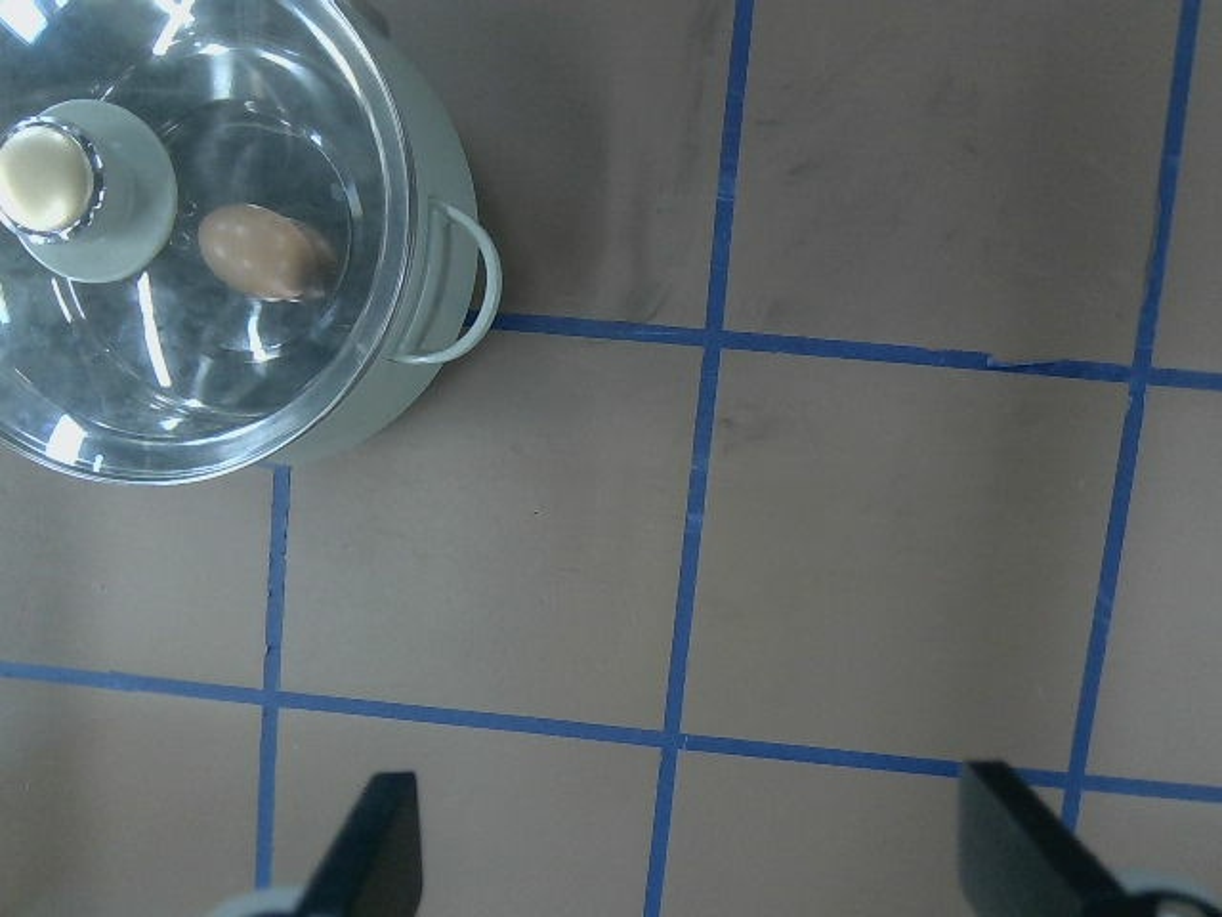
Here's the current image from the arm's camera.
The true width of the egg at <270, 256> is 0.040 metres.
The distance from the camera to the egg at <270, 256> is 0.418 metres.
